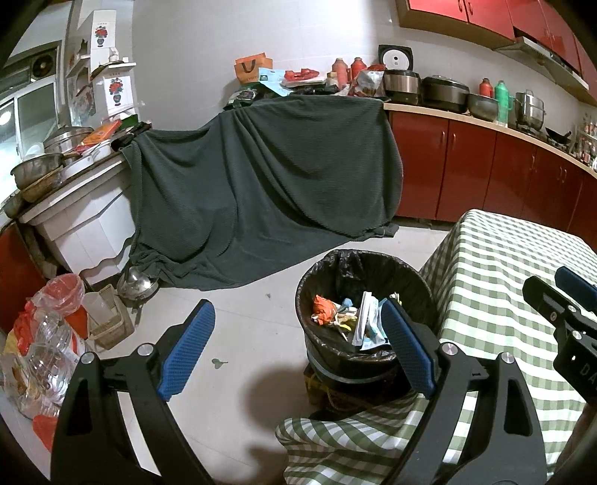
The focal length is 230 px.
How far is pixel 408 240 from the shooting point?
4.244ft

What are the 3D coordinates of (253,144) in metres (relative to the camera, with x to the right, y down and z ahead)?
(-0.275, -0.589, 1.297)

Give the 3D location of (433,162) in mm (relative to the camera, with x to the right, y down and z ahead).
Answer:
(773, -453, 1104)

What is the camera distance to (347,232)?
53.87 inches

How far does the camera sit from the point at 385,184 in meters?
1.261

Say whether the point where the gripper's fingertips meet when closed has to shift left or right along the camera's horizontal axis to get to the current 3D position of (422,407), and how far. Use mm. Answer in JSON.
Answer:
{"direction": "right", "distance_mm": 109}

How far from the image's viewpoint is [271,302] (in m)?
1.025

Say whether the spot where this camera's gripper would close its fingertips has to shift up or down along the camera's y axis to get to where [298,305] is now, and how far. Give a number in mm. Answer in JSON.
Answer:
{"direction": "down", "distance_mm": 60}

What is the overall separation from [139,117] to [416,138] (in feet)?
9.379

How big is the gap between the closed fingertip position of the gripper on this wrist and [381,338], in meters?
0.249

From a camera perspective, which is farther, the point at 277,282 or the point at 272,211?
the point at 272,211

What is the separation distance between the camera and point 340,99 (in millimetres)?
1075

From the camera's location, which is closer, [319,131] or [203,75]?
[319,131]

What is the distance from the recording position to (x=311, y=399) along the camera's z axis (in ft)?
1.860

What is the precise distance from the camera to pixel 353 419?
0.234 metres

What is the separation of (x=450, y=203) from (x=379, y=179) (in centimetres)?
50.5

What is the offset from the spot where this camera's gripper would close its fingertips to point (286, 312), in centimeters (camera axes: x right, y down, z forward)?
(-5.6, 27.6, 84.4)

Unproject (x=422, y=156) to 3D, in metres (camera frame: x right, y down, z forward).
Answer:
(0.702, -0.481, 1.108)

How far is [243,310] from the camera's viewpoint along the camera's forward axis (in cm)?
99.5

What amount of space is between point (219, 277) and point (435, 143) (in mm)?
1402

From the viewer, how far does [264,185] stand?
4.621 feet

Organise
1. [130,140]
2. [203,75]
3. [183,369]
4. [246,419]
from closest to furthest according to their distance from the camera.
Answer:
1. [183,369]
2. [246,419]
3. [130,140]
4. [203,75]

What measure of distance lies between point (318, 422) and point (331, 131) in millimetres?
1276

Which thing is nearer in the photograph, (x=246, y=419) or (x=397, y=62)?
(x=246, y=419)

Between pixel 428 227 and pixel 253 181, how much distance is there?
1195 mm

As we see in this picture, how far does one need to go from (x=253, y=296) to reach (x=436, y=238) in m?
1.145

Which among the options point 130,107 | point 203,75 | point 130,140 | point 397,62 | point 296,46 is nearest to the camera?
point 130,140
